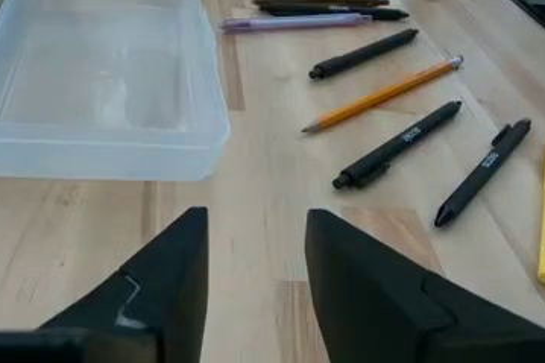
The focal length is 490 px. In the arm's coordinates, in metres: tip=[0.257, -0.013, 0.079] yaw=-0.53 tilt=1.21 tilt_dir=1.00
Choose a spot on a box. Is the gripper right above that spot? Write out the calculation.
Box: at (96, 70)
Where the gripper would land: below the picture
Gap right in the picture ≈ -0.082 m
Gap up in the picture ≈ 0.223 m
Picture right, in the arm's axes = (cos(yaw), sin(yaw)) = (cos(-0.53), sin(-0.53)) = (0.863, -0.506)
Picture up, in the arm's axes = (-sin(yaw), cos(yaw)) = (0.506, 0.863)
Move = gap right * picture right + gap up * picture up = -0.082 * (0.863, -0.506) + 0.223 * (0.506, 0.863) = (0.042, 0.234) m
Target = tip + move = (0.257, -0.013) + (0.042, 0.234) = (0.299, 0.221) m
Distance to move = sqrt(0.042^2 + 0.234^2) = 0.238 m
Lined up (within 0.02 m)? 0.238 >= 0.02, so no
